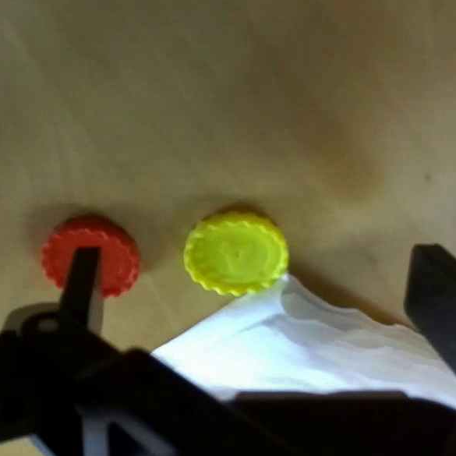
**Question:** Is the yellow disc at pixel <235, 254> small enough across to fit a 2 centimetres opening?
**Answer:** nope

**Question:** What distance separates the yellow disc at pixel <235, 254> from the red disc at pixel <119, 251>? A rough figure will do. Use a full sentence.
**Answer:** distance from the yellow disc at pixel <235, 254> to the red disc at pixel <119, 251> is roughly 4 centimetres

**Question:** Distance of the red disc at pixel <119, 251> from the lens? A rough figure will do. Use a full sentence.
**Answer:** From the viewpoint of this photo, the red disc at pixel <119, 251> is 18 centimetres away.

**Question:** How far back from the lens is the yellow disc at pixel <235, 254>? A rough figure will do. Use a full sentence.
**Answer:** The yellow disc at pixel <235, 254> appears at a camera distance of 18 centimetres.

